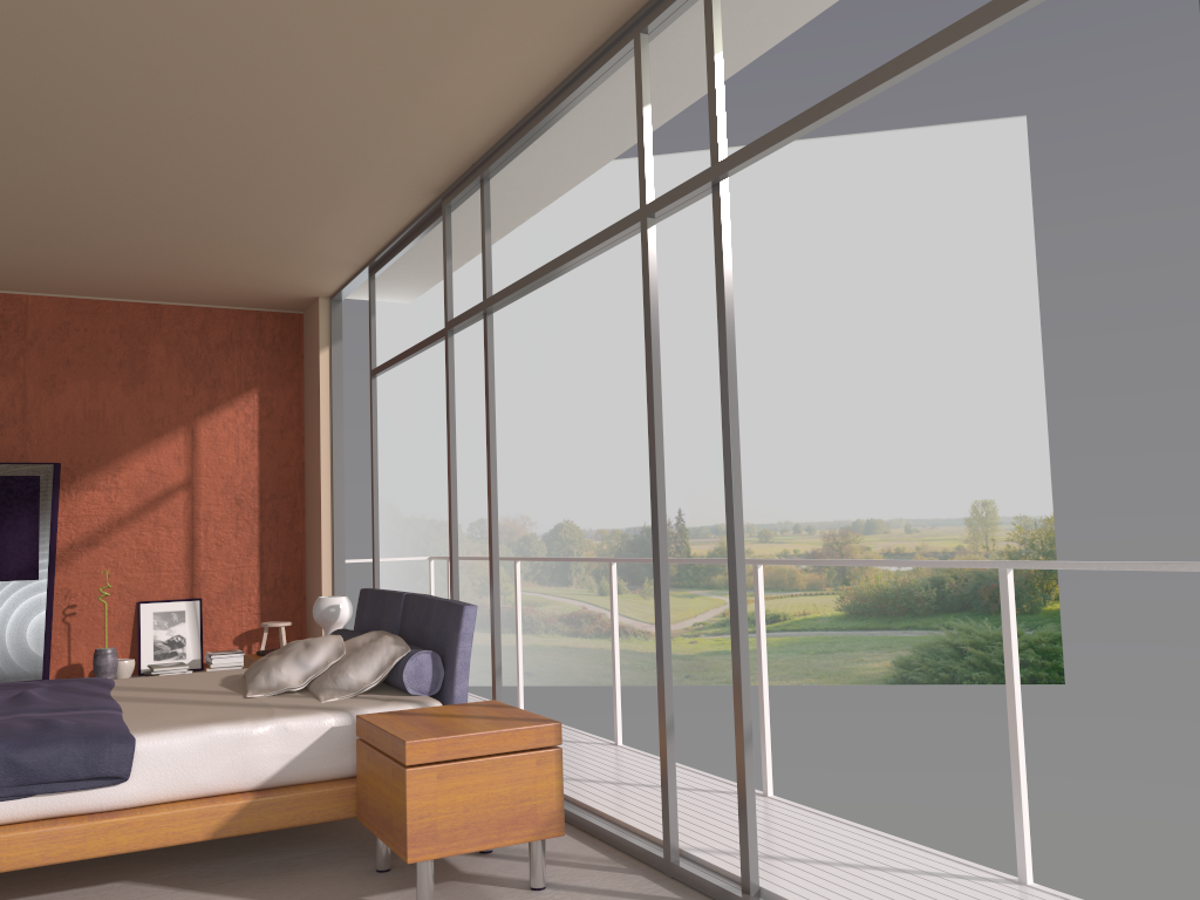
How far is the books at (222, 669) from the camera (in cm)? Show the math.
Edge pixels: (206, 669), (242, 667)
Actual size ≈ 26.6 cm
Size in pixels = √((242 − 206)² + (669 − 667)²) = 36 px
Focal length ≈ 1040 px
Depth = focal length × actual size ÷ size in pixels = 1040 × 26.6 ÷ 36 = 768.4 cm
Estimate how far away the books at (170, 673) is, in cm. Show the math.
Edge pixels: (148, 673), (193, 672)
Actual size ≈ 33.2 cm
Size in pixels = √((193 − 148)² + (673 − 672)²) = 45 px
Depth = focal length × actual size ÷ size in pixels = 1040 × 33.2 ÷ 45 = 767.3 cm
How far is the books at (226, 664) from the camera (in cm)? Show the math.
Edge pixels: (209, 665), (243, 663)
Actual size ≈ 26.0 cm
Size in pixels = √((243 − 209)² + (665 − 663)²) = 34 px
Depth = focal length × actual size ÷ size in pixels = 1040 × 26.0 ÷ 34 = 795.3 cm
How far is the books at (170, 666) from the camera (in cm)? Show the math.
Edge pixels: (148, 668), (188, 665)
Actual size ≈ 29.2 cm
Size in pixels = √((188 − 148)² + (668 − 665)²) = 40 px
Depth = focal length × actual size ÷ size in pixels = 1040 × 29.2 ÷ 40 = 759.2 cm
